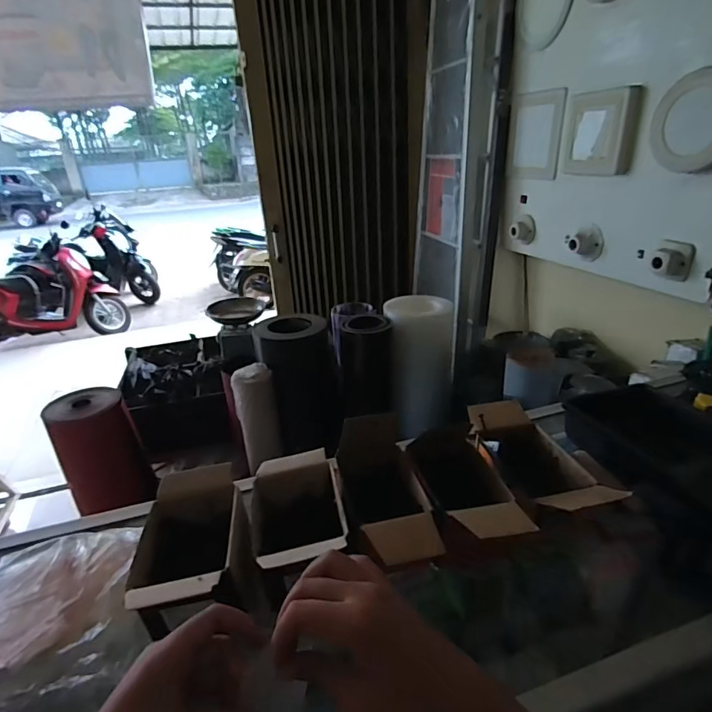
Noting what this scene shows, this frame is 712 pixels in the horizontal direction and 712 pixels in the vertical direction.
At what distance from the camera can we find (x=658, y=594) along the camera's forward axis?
57.1cm

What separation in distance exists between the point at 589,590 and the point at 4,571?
661 millimetres

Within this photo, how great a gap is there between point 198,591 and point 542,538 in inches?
14.66

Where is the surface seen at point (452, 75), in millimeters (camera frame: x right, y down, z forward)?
(372, -1090, 1773)

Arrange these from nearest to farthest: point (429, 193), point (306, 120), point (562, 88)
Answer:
point (562, 88)
point (429, 193)
point (306, 120)

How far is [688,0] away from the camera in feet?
3.467

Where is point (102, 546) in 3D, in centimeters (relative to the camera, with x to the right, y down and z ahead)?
(-28.4, 21.3, 49.4)

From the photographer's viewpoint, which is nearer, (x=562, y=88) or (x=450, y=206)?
(x=562, y=88)

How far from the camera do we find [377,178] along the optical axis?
8.517ft

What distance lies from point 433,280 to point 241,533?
1807 millimetres

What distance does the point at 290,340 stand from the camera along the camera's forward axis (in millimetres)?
1413

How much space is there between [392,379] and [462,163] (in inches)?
35.39

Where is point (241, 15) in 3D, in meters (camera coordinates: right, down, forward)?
(-0.522, -1.553, 2.067)

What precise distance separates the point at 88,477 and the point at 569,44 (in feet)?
6.573

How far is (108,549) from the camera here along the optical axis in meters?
0.494

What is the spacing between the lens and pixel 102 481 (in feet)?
4.678

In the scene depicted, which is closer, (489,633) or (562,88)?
(489,633)

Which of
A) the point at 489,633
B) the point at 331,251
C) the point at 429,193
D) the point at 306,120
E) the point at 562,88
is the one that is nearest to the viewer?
the point at 489,633

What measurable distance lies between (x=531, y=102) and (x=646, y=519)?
4.884 ft

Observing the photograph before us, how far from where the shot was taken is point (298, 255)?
250.1cm

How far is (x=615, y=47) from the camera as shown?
4.105ft

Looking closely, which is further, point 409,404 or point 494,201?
point 494,201

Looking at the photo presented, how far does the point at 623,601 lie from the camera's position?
21.37 inches
